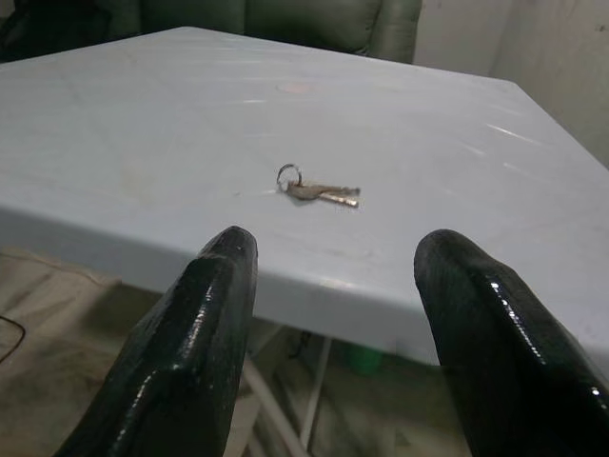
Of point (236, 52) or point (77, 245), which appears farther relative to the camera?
point (236, 52)

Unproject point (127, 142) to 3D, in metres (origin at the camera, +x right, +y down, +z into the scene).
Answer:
(-0.160, -0.074, 0.350)

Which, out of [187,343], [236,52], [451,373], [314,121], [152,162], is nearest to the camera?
[187,343]

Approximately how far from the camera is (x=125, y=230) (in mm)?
241

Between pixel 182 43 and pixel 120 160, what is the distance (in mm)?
558

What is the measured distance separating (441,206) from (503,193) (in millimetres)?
81

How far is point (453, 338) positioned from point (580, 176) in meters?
0.43

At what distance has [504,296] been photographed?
6.7 centimetres

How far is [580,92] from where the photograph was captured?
818 millimetres

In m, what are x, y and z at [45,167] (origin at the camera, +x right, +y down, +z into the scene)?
(-0.199, -0.044, 0.297)

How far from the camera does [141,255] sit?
0.779 feet

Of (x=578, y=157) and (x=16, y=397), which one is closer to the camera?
(x=578, y=157)

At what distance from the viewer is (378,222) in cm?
28.0

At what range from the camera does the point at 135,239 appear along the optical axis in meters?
0.24

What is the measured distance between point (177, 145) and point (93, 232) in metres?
0.14

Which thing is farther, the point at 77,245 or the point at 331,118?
the point at 331,118

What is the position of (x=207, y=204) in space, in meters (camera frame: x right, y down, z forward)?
(-0.068, -0.014, 0.276)

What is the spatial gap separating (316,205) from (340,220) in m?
0.03

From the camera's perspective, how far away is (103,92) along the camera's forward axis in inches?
18.10

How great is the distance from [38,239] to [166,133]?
163 millimetres

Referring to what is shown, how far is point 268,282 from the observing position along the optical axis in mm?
223

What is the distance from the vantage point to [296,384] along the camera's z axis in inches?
35.42

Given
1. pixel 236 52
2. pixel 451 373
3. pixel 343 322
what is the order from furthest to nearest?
pixel 236 52 → pixel 343 322 → pixel 451 373
